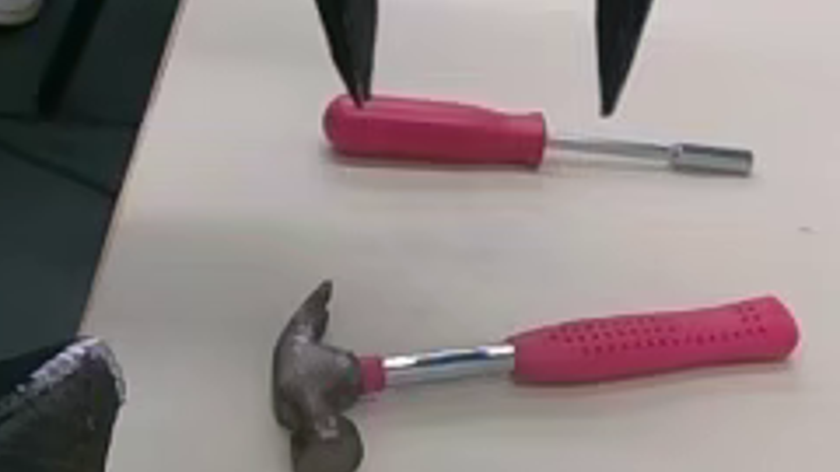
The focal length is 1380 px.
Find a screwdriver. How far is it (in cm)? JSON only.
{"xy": [390, 131], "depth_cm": 54.2}
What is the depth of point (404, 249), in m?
0.50
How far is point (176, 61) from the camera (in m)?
0.59
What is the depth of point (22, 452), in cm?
8.3
